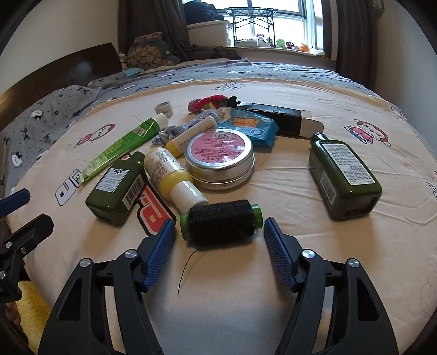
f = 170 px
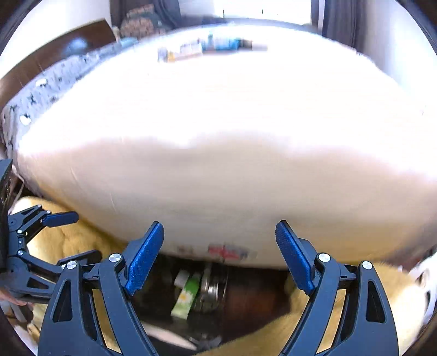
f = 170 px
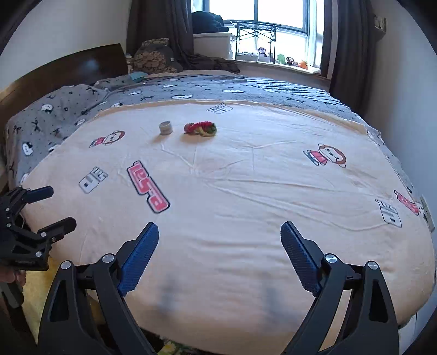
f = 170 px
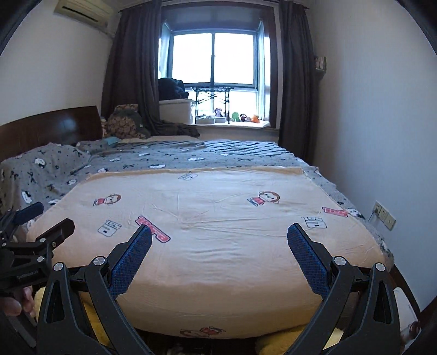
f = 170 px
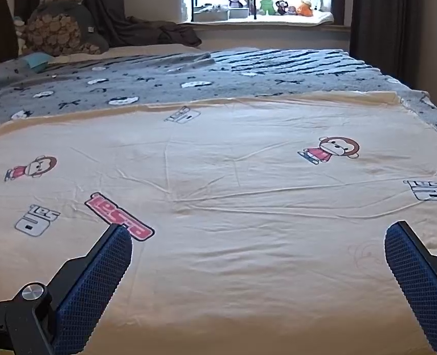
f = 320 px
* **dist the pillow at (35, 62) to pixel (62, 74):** 0.295 m
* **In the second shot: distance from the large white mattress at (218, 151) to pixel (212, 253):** 0.126 m
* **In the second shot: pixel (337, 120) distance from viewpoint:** 0.114 m
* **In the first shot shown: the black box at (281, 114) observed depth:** 0.194 m
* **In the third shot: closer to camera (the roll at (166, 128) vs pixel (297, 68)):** the roll at (166, 128)
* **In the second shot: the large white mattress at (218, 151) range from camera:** 0.118 m
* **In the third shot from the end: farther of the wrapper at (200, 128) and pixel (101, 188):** the wrapper at (200, 128)
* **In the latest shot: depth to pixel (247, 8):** 2.000 m
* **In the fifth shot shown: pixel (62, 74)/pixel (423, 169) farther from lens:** pixel (62, 74)
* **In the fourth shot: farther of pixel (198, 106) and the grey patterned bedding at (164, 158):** pixel (198, 106)
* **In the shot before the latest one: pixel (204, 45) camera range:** 2.043 m
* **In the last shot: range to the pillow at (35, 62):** 1.348 m
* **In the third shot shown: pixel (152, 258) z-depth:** 0.172 m
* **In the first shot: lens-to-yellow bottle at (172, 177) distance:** 0.133 m
